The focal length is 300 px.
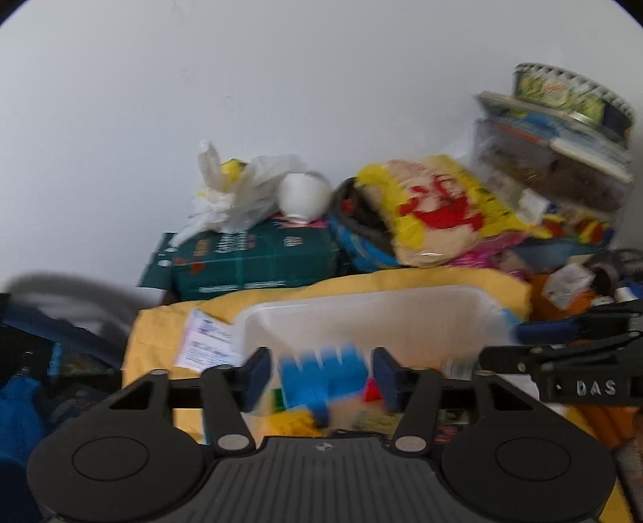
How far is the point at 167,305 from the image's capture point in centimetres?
44.2

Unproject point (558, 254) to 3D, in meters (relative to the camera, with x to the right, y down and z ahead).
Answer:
(0.446, -0.056, 0.425)

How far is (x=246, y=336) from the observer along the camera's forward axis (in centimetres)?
25.4

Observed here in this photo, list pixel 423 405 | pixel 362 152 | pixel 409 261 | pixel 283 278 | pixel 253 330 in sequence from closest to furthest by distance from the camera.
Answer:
pixel 423 405
pixel 253 330
pixel 409 261
pixel 283 278
pixel 362 152

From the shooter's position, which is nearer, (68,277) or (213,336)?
(213,336)

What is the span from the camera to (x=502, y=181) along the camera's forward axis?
0.467m

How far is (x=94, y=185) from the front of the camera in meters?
0.482

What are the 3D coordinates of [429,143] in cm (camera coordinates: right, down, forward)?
(23.4, -30.1, 55.9)

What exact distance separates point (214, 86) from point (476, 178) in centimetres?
49.6

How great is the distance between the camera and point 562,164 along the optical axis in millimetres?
345

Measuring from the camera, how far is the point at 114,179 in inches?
19.28

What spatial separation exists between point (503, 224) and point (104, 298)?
921mm

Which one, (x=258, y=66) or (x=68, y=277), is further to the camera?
(x=68, y=277)

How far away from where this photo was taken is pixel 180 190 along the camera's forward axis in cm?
54.1

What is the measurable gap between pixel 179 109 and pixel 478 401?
598mm

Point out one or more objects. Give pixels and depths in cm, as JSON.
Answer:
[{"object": "white bin", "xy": [361, 314], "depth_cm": 29.9}, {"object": "blurred blue brick", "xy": [322, 379], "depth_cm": 13.4}]

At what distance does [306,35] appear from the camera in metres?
0.395

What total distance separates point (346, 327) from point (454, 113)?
0.532 meters
